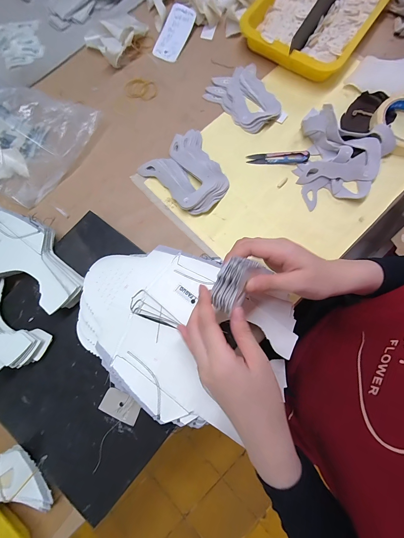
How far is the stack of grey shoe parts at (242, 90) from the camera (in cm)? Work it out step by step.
Opposite edges: (217, 77), (256, 133)
Physical size ≈ 12.2 cm
Apparent size = √((256 - 217)² + (133 - 77)²) = 68 px
Focal length ≈ 250 px
Depth = focal length × physical size / apparent size = 250 × 12.2 / 68 = 44.9 cm
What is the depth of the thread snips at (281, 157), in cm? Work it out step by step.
Opposite edges: (246, 160), (309, 157)
Physical size ≈ 10.7 cm
Apparent size = √((309 - 246)² + (160 - 157)²) = 63 px
Depth = focal length × physical size / apparent size = 250 × 10.7 / 63 = 42.5 cm
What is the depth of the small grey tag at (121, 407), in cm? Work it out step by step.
Opposite edges: (103, 397), (138, 415)
Physical size ≈ 5.2 cm
Apparent size = √((138 - 103)² + (415 - 397)²) = 39 px
Depth = focal length × physical size / apparent size = 250 × 5.2 / 39 = 33.3 cm
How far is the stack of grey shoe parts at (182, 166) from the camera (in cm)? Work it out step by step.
Opposite edges: (173, 139), (224, 196)
Physical size ≈ 12.9 cm
Apparent size = √((224 - 173)² + (196 - 139)²) = 76 px
Depth = focal length × physical size / apparent size = 250 × 12.9 / 76 = 42.4 cm
